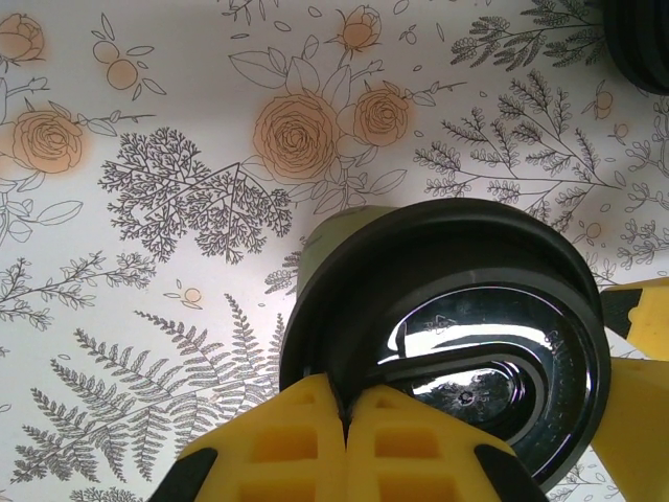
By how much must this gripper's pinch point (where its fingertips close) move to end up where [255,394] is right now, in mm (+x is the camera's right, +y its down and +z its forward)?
(-46, 42, 124)

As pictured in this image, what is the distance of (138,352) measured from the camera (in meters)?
0.20

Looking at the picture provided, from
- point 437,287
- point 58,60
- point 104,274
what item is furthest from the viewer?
point 104,274

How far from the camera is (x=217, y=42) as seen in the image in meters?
0.17

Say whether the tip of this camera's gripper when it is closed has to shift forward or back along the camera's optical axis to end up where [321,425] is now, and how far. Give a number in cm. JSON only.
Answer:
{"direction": "back", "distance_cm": 2.3}

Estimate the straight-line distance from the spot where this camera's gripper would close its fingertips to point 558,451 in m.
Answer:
0.06

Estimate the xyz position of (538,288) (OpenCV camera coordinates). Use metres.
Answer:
(0.042, 0.008, 0.085)

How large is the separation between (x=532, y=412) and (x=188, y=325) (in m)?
0.16

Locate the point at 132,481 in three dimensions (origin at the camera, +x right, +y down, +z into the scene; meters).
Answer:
(-0.111, 0.124, 0.217)

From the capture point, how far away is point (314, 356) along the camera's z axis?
0.10 meters

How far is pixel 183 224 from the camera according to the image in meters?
0.19

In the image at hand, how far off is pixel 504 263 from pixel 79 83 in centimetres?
18.2

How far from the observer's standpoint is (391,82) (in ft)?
0.63

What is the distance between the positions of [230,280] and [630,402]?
0.16m

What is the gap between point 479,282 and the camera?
3.27 inches

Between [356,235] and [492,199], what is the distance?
145 mm

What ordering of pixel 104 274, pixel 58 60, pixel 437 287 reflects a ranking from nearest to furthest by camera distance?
pixel 437 287 < pixel 58 60 < pixel 104 274

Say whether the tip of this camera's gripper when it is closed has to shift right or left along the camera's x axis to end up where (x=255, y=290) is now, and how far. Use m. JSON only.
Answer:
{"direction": "left", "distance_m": 0.043}

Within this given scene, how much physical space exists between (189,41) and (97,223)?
0.297ft

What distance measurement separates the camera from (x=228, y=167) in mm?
188

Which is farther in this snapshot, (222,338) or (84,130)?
(222,338)

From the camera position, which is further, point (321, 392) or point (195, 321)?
point (195, 321)

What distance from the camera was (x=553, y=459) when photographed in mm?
104

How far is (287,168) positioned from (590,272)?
0.437ft

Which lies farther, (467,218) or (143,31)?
(143,31)

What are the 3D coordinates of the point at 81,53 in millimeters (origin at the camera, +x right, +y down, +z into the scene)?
(-107, -82, 167)

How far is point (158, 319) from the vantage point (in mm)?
199
